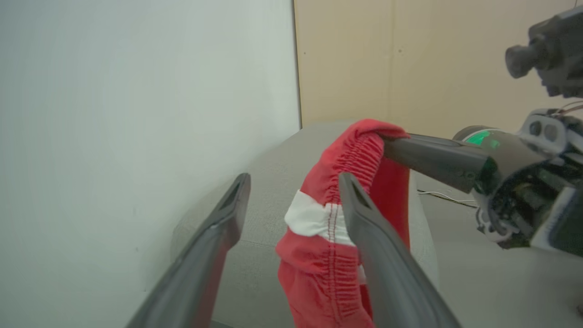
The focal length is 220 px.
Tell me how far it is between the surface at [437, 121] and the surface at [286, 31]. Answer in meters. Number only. 1.039
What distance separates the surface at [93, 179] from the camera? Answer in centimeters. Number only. 41.1
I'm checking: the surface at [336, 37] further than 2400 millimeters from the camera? No
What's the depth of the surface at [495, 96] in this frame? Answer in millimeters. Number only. 1178
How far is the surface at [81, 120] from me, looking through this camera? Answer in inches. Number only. 15.3
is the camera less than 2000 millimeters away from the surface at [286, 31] Yes
